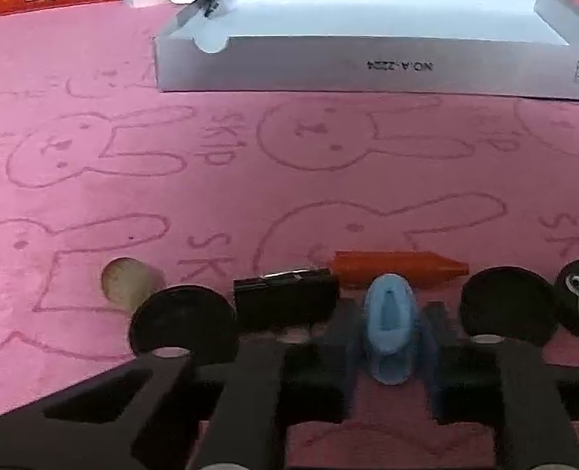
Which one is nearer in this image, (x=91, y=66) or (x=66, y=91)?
(x=66, y=91)

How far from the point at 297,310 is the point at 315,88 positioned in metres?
0.185

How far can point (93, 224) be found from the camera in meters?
0.231

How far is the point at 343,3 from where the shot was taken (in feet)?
1.583

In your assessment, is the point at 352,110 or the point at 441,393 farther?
the point at 352,110

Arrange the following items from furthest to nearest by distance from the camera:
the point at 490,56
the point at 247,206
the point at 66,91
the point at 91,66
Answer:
the point at 91,66 → the point at 66,91 → the point at 490,56 → the point at 247,206

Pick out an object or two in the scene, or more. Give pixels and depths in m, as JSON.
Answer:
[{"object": "small light-blue toy", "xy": [391, 330], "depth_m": 0.133}, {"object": "pink cloth", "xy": [397, 171], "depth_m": 0.252}]

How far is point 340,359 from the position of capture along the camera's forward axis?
0.101 metres

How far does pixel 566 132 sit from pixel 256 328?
0.209m

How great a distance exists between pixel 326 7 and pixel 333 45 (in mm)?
188

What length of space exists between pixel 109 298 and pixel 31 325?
3.4 cm

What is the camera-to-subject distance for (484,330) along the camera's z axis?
6.59 inches

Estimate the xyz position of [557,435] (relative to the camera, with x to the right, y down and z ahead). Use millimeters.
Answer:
(34, 28, 66)

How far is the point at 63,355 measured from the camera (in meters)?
0.175

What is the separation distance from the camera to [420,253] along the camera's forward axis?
0.192m

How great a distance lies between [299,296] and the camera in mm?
175

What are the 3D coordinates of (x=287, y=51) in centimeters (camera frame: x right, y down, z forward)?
(-0.3, -10.5, 31.3)

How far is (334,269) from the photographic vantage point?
0.192 m
